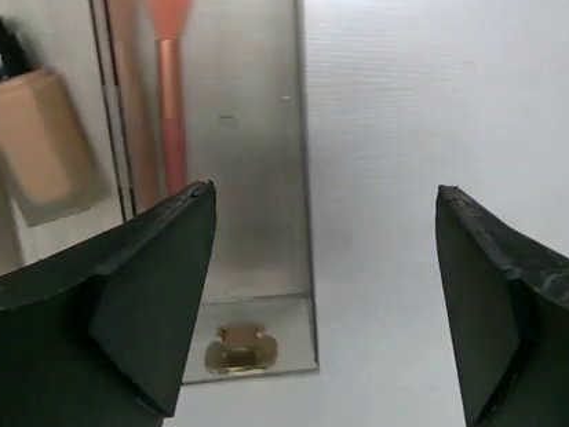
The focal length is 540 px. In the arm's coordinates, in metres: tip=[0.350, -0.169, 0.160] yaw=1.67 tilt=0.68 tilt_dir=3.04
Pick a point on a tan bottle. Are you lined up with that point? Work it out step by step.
Tan bottle: pixel (24, 109)
Spot straight below the gripper: (291, 106)
Gap right in the image ≈ -0.123 m
Gap up in the image ≈ 0.006 m
Image right, in the arm's axes = (cos(yaw), sin(yaw)) = (cos(1.67), sin(1.67)) = (-0.099, 0.995)
Image up, in the arm's axes = (-sin(yaw), cos(yaw)) = (-0.995, -0.099)
Move = gap right × image right + gap up × image up = -0.123 × (-0.099, 0.995) + 0.006 × (-0.995, -0.099) = (0.006, -0.123) m
Goal = tip + move = (0.350, -0.169) + (0.006, -0.123) = (0.356, -0.292) m
Distance to move = √(0.006² + (-0.123)²) = 0.123 m
Lined up (within 0.02 m)? 0.123 ≥ 0.02, so no
